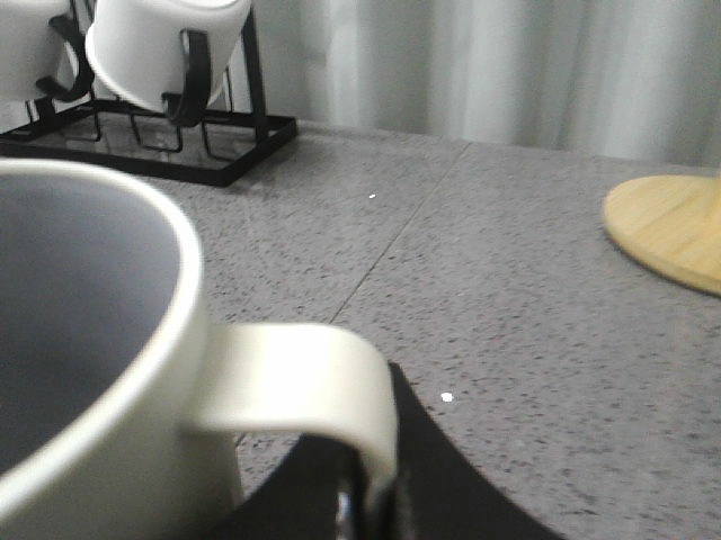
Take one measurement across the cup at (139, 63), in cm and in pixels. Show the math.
True size ~ 9.0 cm
Opposite edges: (90, 63), (227, 63)
Size in the image = 227 - 90 = 137 px
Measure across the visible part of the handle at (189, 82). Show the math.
True size ~ 6.1 cm
Opposite edges: (177, 125), (204, 31)
Size in the image = sqrt((204 - 177)**2 + (125 - 31)**2) = 98 px
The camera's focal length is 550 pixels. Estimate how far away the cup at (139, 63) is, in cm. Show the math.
Depth = focal length * true size / size in the image = 550 * 9.0 / 137 = 36.1 cm
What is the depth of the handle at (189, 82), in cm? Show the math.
Depth = focal length * true size / size in the image = 550 * 6.1 / 98 = 34.2 cm
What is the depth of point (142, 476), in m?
0.07
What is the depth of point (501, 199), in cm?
37.3
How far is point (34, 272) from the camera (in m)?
0.11
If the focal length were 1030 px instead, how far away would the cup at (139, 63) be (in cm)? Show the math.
Depth = focal length * true size / size in the image = 1030 * 9.0 / 137 = 67.7 cm
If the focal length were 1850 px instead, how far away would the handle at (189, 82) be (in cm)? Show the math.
Depth = focal length * true size / size in the image = 1850 * 6.1 / 98 = 115.2 cm
